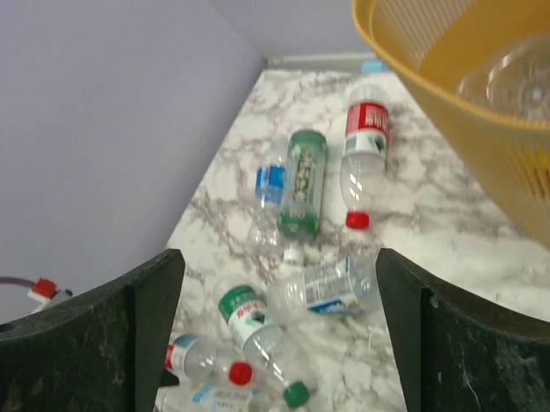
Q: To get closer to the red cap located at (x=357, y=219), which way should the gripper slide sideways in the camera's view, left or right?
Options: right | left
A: right
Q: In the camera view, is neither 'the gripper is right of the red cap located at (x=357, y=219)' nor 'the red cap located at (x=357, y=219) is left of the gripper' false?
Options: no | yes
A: no
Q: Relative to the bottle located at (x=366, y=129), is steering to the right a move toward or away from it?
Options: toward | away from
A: toward
